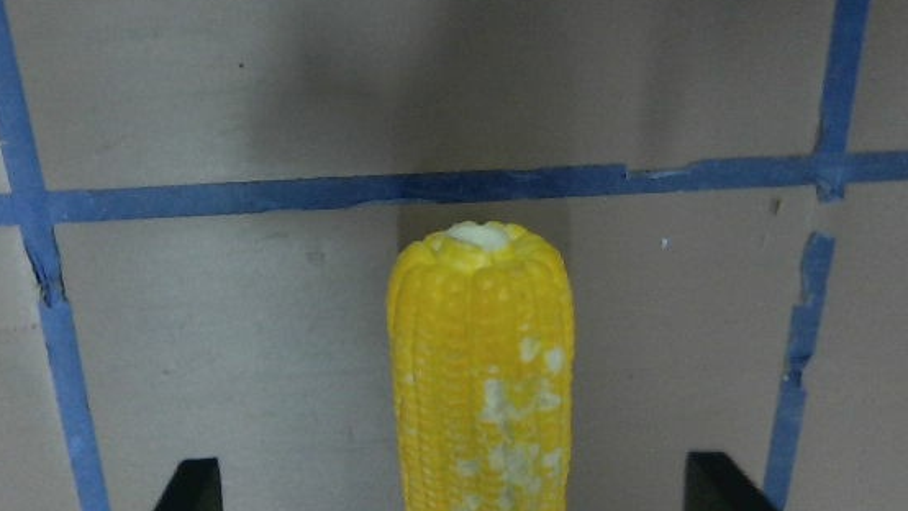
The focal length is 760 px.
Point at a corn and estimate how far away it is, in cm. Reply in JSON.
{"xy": [479, 300], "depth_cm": 19.0}
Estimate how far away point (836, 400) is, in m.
0.258
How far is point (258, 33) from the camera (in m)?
0.206
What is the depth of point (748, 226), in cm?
23.3
